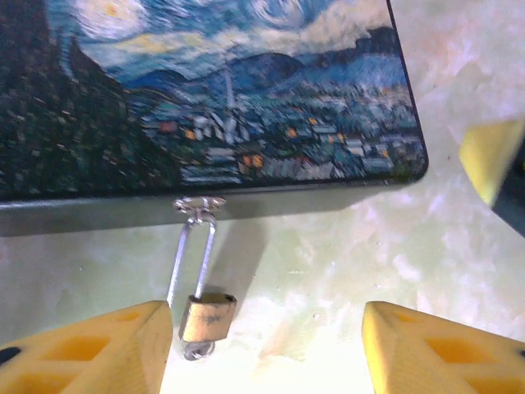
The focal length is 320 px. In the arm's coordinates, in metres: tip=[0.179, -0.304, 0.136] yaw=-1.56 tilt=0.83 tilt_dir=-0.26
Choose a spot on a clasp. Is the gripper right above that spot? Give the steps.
Clasp: pixel (199, 203)
Where the gripper would land: (217, 293)
Gap right in the picture ~ -0.018 m
Gap up in the picture ~ 0.039 m
Picture right, in the arm's axes = (cos(yaw), sin(yaw)) = (cos(-1.56), sin(-1.56)) = (0.011, -1.000)
Picture up, in the arm's axes = (-sin(yaw), cos(yaw)) = (1.000, 0.011)
Move = gap right * picture right + gap up * picture up = -0.018 * (0.011, -1.000) + 0.039 * (1.000, 0.011) = (0.039, 0.018) m
New position = tip + move = (0.179, -0.304) + (0.039, 0.018) = (0.218, -0.286) m
Distance to move = sqrt(0.039**2 + 0.018**2) = 0.043 m
Lined up (within 0.02 m)? 0.043 >= 0.02, so no
